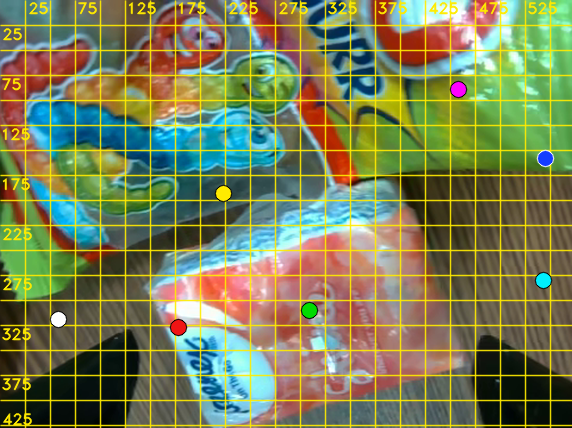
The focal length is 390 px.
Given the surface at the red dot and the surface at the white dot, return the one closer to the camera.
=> the surface at the red dot
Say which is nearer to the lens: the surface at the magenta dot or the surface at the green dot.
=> the surface at the magenta dot
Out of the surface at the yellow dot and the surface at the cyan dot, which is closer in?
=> the surface at the yellow dot
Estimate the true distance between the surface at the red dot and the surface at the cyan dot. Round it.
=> 5 in
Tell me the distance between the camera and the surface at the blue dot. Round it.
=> 2 in
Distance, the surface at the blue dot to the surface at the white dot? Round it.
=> 6 in
